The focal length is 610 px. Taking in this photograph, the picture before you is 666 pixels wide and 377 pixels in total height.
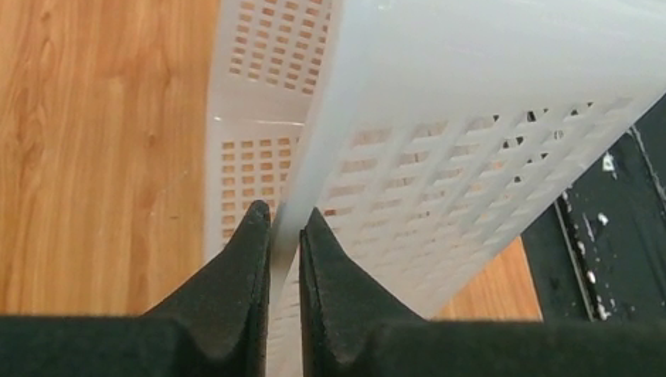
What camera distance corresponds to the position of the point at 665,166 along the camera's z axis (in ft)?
1.447

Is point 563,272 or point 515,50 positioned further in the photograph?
point 563,272

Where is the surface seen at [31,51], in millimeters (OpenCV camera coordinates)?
(-270, -122, 520)

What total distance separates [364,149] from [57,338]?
104mm

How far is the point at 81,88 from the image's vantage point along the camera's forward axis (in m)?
0.500

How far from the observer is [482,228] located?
204 millimetres

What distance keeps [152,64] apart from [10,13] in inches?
6.41

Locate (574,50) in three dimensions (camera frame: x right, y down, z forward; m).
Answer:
(0.054, -0.031, 0.139)

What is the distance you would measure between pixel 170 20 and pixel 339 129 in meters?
0.455

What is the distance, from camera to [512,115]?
0.489ft

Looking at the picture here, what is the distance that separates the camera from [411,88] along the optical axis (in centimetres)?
12.5

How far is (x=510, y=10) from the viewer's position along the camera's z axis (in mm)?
127

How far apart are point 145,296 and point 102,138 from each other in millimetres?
140

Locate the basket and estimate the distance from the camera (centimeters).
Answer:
(442, 7), 11.7 centimeters

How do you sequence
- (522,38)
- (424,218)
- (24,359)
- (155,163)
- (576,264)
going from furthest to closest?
(155,163) > (576,264) > (424,218) > (522,38) > (24,359)

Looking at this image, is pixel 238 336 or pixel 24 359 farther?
pixel 238 336

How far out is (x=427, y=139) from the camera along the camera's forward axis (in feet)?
0.469

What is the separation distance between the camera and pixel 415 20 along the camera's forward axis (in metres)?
0.115
